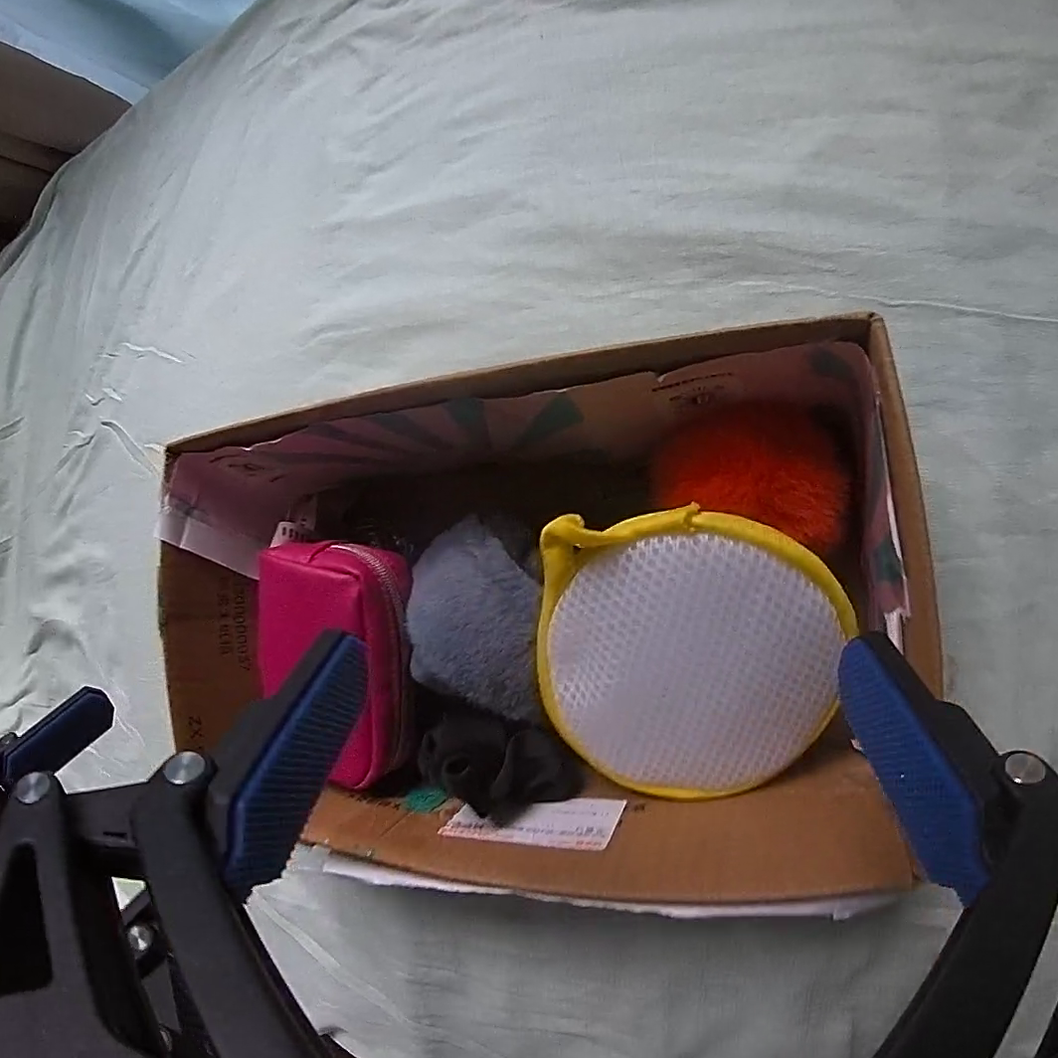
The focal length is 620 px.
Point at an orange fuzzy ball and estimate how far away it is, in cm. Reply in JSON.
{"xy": [765, 462], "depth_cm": 19.5}
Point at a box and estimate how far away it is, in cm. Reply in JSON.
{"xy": [814, 835], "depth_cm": 14.7}
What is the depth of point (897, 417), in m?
0.143
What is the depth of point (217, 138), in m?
0.443
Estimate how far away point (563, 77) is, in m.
0.309
